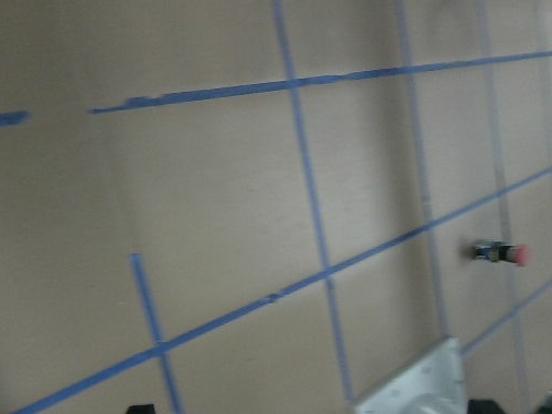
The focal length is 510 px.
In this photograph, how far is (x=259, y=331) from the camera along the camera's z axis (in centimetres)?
59.0

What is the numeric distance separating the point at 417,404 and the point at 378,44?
530 millimetres

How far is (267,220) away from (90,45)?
0.260 meters

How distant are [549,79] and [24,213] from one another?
3.404 feet

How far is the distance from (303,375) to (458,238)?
38.7 centimetres

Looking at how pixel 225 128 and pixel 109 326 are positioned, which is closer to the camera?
pixel 109 326

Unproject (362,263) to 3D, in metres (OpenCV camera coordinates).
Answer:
(0.120, 0.079, 0.704)

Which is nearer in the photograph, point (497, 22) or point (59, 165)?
point (59, 165)

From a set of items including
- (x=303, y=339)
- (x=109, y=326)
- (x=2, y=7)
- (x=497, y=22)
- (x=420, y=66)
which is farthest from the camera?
(x=497, y=22)

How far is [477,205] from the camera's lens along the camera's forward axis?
0.895 meters

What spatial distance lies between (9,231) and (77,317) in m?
0.097

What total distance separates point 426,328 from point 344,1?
0.505 meters

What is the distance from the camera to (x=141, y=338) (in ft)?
1.619

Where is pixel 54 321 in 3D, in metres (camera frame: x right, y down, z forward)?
(-0.195, 0.101, 0.439)

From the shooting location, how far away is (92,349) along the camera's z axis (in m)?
0.462

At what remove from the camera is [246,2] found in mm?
562

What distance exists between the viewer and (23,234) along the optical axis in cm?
42.1

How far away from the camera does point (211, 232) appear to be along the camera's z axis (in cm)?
54.2

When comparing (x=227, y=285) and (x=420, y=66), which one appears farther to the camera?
(x=420, y=66)

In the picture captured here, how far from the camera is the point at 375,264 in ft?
2.368

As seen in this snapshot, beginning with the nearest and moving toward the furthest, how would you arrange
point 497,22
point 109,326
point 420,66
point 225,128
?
1. point 109,326
2. point 225,128
3. point 420,66
4. point 497,22

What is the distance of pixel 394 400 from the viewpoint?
0.739 metres

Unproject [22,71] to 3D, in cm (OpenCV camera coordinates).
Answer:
(-20.8, -11.1, 41.8)
